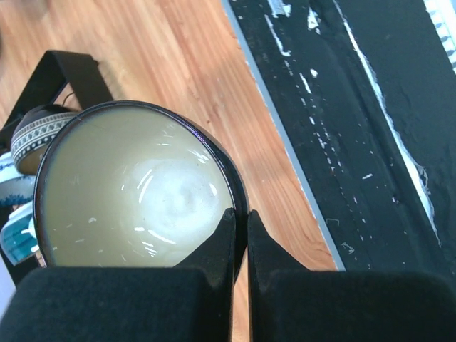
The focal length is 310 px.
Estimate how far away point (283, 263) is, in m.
0.08
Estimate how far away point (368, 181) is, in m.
0.28
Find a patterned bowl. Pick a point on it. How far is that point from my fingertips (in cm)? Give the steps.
Where the fingertips would meet: at (241, 212), depth ≈ 14.9 cm
Patterned bowl: at (16, 236), depth ≈ 40.9 cm
Forward = object depth - fingertip depth = 40.9 - 14.9 = 26.0 cm
Right of the fingertips ≈ -30.4 cm
Down from the fingertips ≈ 6.6 cm
Straight-line distance = sqrt(forward^2 + right^2 + down^2) = sqrt(26.0^2 + (-30.4)^2 + 6.6^2) = 40.5 cm
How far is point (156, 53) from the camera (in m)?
0.37
